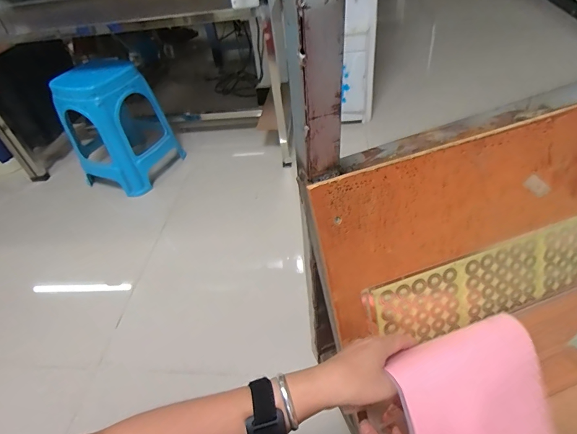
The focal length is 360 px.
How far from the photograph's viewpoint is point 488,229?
46.7cm

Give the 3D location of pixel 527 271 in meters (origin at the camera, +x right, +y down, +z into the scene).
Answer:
(0.329, 0.075, 0.494)

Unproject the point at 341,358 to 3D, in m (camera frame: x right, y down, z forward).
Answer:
(0.056, 0.148, 0.376)

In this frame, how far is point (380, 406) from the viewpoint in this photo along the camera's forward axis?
47.4 centimetres

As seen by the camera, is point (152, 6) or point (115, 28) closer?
point (115, 28)

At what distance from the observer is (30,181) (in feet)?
5.385

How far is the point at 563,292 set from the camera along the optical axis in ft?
1.676

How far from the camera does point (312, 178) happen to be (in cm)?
39.7

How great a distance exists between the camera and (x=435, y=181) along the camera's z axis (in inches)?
16.61

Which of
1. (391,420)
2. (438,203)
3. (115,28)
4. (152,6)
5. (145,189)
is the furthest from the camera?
(145,189)

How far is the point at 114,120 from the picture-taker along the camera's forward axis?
1.322 m

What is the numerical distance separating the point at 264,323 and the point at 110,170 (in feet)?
4.143

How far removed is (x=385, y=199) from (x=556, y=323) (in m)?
0.341

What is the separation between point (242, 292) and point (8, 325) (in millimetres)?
1105

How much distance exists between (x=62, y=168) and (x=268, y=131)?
0.977 metres

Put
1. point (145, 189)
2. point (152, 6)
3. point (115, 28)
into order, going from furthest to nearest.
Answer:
1. point (145, 189)
2. point (152, 6)
3. point (115, 28)

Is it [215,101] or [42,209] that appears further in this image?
[215,101]

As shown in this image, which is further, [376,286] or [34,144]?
[34,144]

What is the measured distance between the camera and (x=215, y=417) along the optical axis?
1.093 feet

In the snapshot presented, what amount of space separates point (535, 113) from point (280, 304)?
6.162 ft

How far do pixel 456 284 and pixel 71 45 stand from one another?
2.388 meters

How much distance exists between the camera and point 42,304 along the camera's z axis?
163.6cm

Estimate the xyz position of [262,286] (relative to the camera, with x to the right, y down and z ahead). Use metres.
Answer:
(-0.156, 0.408, 2.121)
